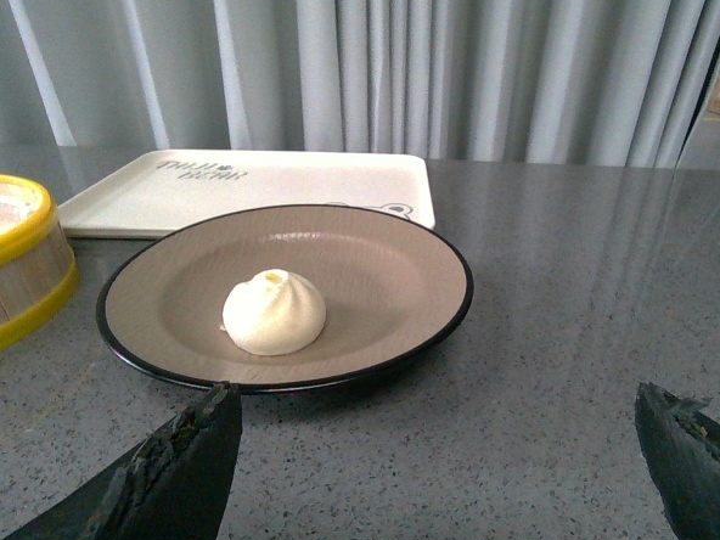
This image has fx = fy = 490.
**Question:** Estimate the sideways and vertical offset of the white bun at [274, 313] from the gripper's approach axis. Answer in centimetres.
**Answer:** 7.0 centimetres left, 7.2 centimetres down

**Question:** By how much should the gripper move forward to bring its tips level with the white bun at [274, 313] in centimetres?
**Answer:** 14.3 centimetres

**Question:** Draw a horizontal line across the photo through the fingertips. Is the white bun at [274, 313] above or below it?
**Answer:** above

